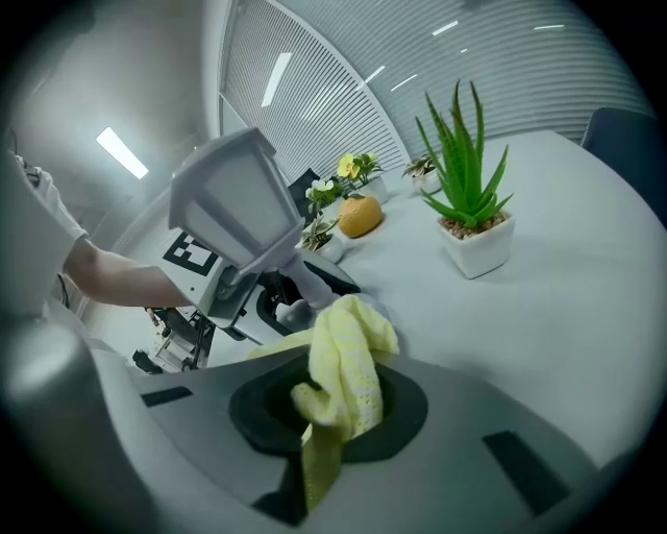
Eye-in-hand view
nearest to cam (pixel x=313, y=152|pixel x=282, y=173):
Pixel x=313, y=152.
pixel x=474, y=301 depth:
97 mm.
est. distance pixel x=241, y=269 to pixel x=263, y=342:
74 mm.
